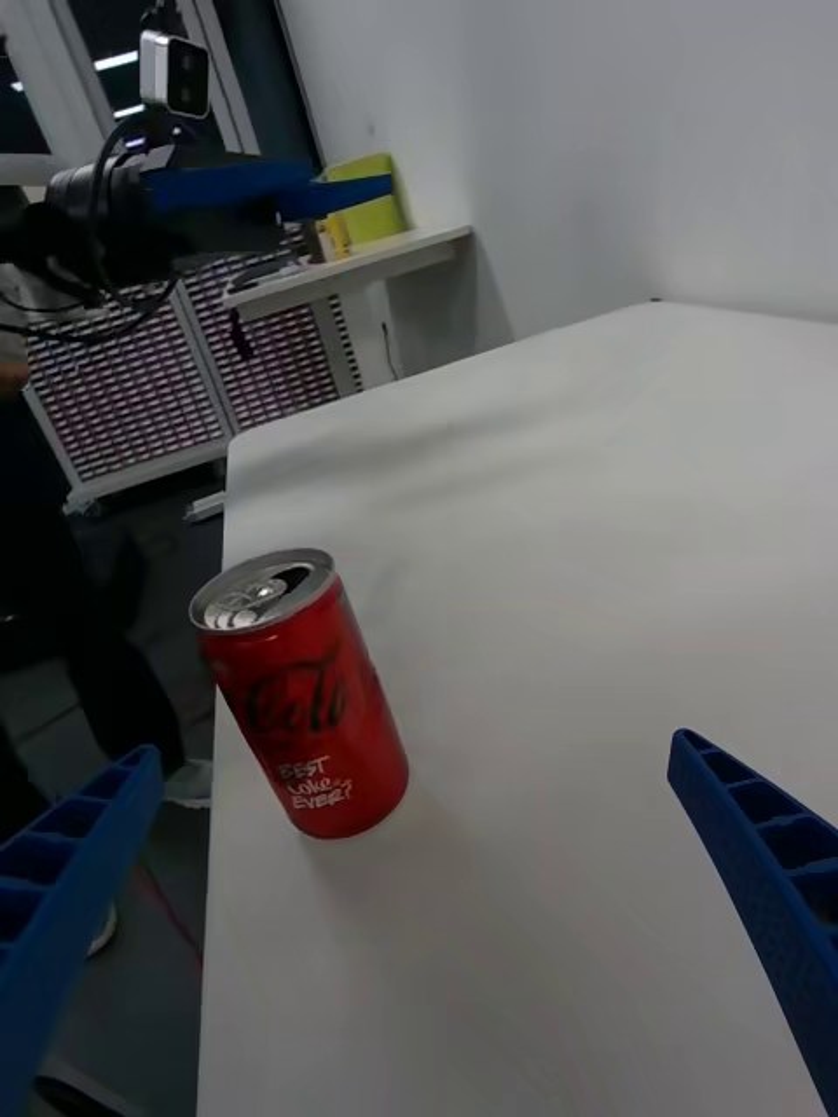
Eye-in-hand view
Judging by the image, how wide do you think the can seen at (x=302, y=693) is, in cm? 5.1 cm
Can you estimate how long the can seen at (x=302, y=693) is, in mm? 111 mm
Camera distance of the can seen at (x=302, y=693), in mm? 226 mm
